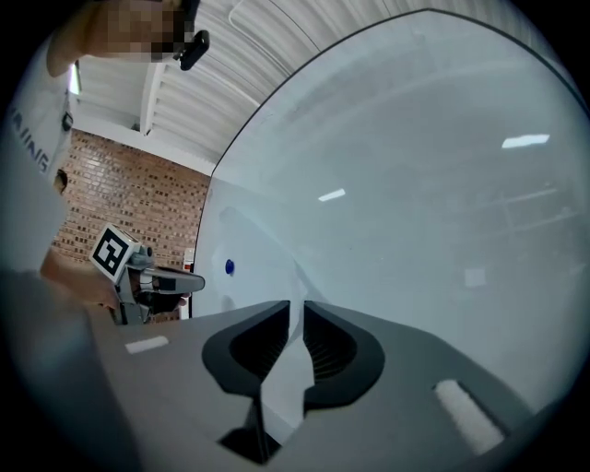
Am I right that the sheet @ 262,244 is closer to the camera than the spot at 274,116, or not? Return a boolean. true
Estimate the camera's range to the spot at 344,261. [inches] 4.2
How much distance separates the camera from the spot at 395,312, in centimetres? 7.3
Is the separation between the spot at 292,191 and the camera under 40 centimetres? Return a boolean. true
